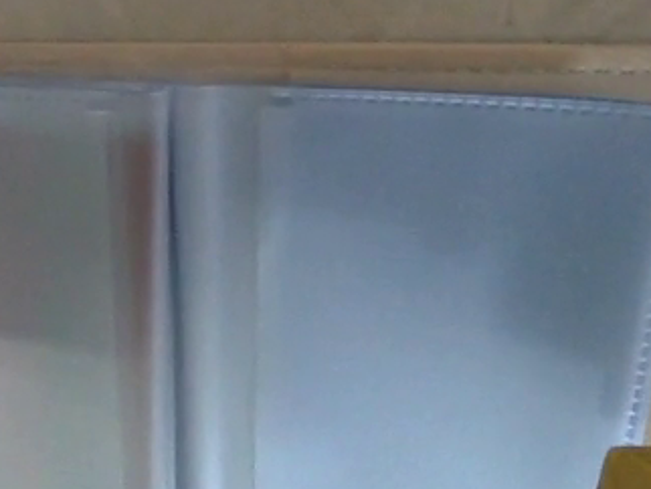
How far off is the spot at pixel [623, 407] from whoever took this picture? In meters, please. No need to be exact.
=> 0.13
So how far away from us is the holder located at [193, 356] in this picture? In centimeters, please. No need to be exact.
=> 11
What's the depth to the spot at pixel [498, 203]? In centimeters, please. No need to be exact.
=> 11
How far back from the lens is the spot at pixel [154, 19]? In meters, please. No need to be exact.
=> 0.10
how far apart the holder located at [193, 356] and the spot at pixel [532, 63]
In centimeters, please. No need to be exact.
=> 6
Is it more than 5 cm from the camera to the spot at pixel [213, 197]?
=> yes
